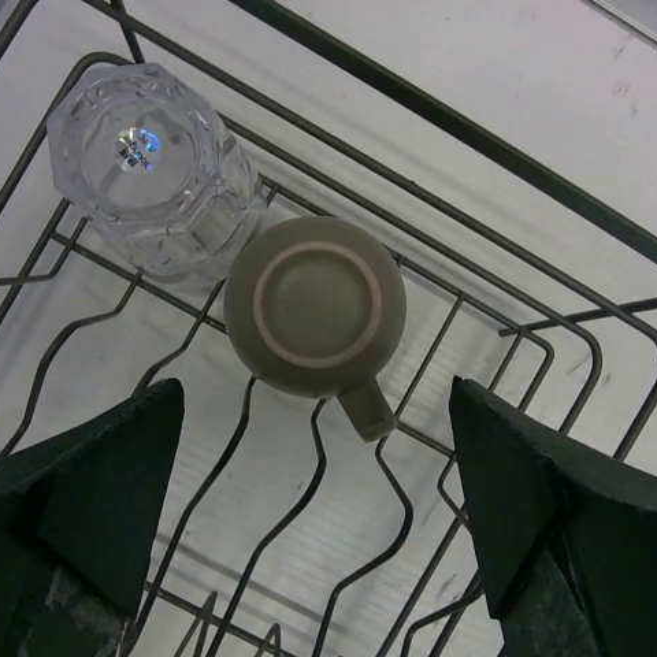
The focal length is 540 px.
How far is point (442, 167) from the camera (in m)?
0.25
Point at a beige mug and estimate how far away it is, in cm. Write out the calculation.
Position in the image: (315, 290)
Endpoints: (306, 395), (323, 217)
Span in pixels = sqrt((323 - 306)**2 + (395 - 217)**2) = 179 px
Physical span ~ 5.8 cm
Depth = focal length * physical span / span in pixels = 540 * 5.8 / 179 = 17.5 cm
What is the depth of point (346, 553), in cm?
24.6
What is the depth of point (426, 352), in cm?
24.7
